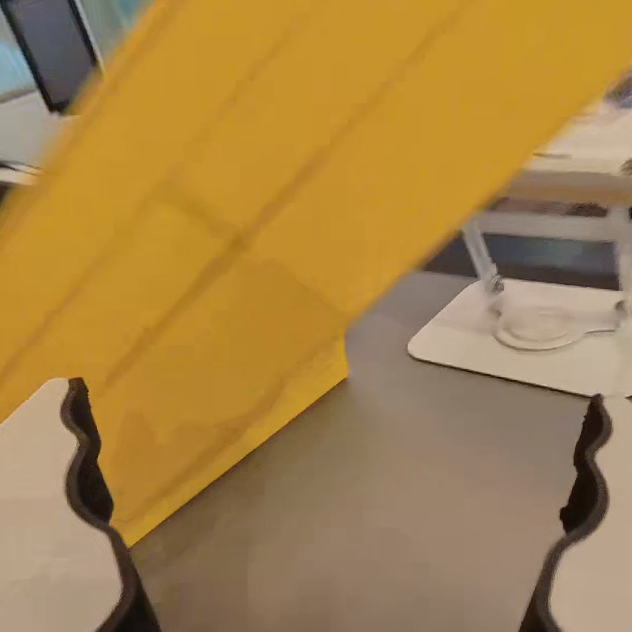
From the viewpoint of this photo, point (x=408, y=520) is 39.8 cm away.
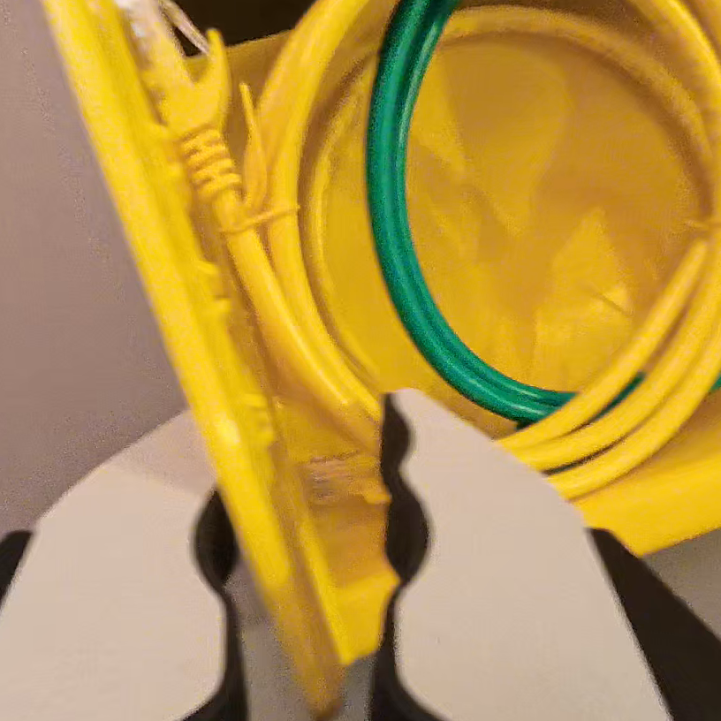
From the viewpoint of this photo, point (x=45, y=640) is 7.1 cm away.
